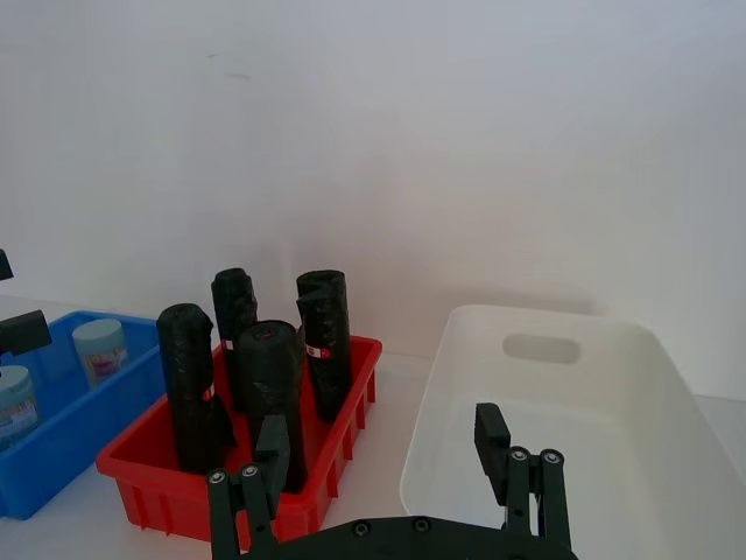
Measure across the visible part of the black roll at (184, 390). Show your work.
Physical size ≈ 3.7 cm
Opposite edges: (167, 393), (213, 385)
Size in pixels = √((213 - 167)² + (393 - 385)²) = 47 px
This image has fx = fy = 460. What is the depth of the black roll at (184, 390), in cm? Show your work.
Depth = focal length · physical size / size in pixels = 460 · 3.7 / 47 = 36.2 cm
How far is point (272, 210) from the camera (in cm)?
60.3
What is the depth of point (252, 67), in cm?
54.2
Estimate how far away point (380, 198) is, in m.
0.556
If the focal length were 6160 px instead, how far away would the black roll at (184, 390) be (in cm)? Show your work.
Depth = focal length · physical size / size in pixels = 6160 · 3.7 / 47 = 484.9 cm
